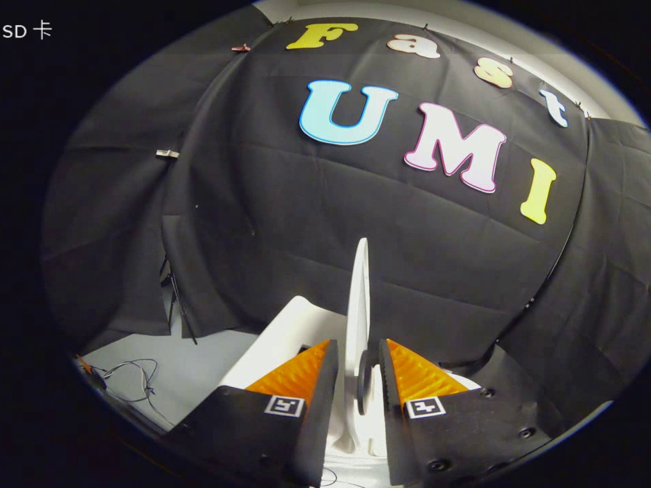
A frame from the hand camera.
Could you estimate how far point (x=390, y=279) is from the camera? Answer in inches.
32.7 inches.
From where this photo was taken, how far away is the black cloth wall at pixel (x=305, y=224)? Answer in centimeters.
82.7 centimeters.
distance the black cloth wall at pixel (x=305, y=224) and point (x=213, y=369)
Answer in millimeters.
1060 millimeters.
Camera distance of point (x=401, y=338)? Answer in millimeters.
924 millimeters.
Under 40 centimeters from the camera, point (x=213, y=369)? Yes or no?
No.
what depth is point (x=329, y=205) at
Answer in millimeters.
789 millimeters.
